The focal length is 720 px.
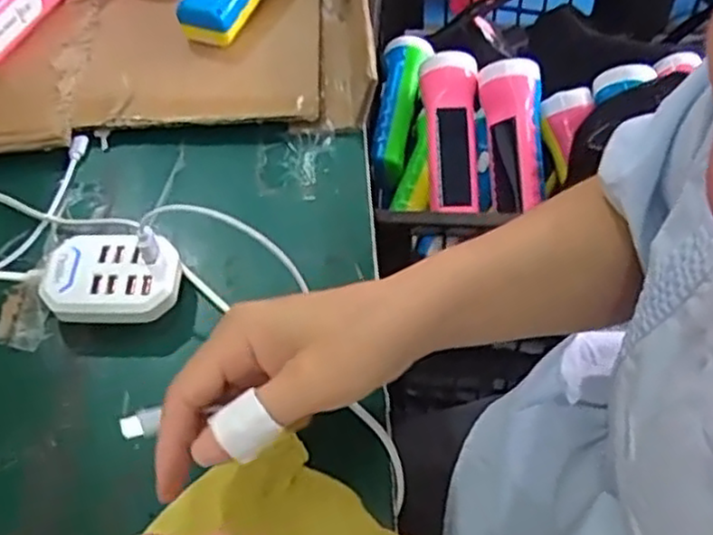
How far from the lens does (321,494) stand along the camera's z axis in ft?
1.156

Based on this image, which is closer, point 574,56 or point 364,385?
point 364,385

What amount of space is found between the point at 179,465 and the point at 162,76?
0.326 meters

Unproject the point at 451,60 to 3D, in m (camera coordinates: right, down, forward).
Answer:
(0.084, -0.184, 0.638)

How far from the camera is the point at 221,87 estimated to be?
50.4 centimetres

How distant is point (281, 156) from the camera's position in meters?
0.486

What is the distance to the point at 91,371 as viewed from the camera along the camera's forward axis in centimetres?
39.5

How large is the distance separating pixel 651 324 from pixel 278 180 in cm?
26.3

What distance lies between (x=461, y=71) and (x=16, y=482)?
475 mm

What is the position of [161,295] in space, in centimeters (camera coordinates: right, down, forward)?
(-10.7, 1.6, 39.4)

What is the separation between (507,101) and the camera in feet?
2.028

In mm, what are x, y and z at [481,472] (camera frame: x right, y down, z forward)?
(81, 133, 466)

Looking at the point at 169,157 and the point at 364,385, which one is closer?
the point at 364,385

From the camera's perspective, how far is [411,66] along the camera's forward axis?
2.309 feet

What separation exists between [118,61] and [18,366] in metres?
0.254

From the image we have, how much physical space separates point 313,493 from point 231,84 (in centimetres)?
29.0

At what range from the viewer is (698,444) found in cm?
23.0

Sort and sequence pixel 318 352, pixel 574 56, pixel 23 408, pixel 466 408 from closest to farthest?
pixel 318 352 < pixel 23 408 < pixel 466 408 < pixel 574 56

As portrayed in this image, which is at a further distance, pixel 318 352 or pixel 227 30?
pixel 227 30

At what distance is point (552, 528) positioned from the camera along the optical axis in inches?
16.55

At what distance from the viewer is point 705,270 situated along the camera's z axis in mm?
269

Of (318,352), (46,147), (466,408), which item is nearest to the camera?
(318,352)

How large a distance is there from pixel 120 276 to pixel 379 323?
0.551 feet
